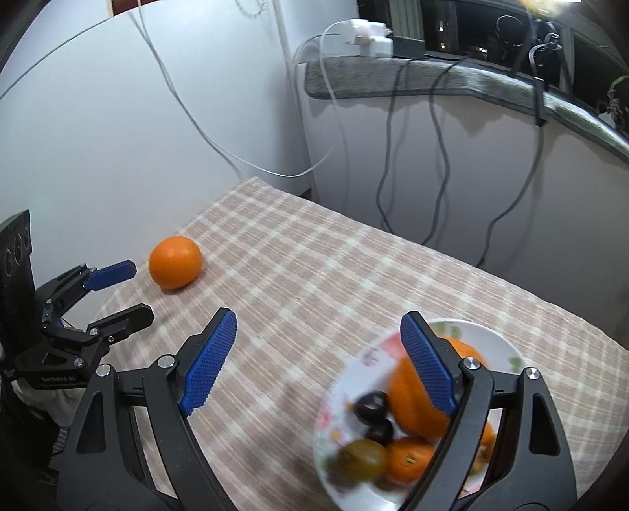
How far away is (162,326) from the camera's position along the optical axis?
0.237 meters

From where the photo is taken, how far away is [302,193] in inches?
23.72

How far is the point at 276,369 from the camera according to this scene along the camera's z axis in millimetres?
197

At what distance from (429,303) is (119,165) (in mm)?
433

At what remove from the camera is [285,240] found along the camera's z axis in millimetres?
309

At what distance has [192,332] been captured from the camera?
0.231 metres

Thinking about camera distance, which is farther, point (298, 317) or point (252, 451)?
point (298, 317)

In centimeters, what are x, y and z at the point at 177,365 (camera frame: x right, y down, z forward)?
(-4.8, 4.0, 6.6)

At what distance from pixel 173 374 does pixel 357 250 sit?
0.238m

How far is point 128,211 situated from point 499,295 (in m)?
0.504

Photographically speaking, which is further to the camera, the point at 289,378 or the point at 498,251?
the point at 498,251

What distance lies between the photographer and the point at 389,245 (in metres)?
0.277

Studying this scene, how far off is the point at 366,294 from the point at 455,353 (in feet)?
0.540

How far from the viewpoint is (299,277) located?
0.263 m

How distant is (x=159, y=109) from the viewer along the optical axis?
0.258 meters

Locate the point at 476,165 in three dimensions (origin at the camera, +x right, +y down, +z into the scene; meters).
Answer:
(0.254, -0.133, 0.308)

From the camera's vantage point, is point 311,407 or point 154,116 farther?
point 154,116

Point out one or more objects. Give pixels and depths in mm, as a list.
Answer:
- checked tablecloth (315,275): 261 mm
- lone orange (175,262): 250 mm
- ledge (390,77): 298 mm
